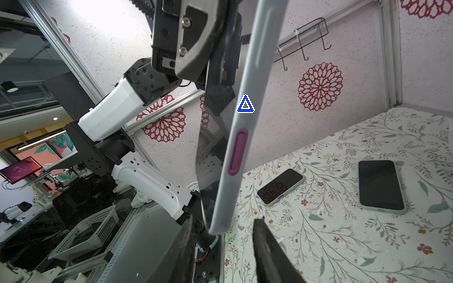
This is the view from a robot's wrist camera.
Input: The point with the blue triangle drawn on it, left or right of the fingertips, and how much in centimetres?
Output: Approximately 0.8 centimeters to the right.
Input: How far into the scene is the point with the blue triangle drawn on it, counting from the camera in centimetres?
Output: Maybe 7.2 centimeters.
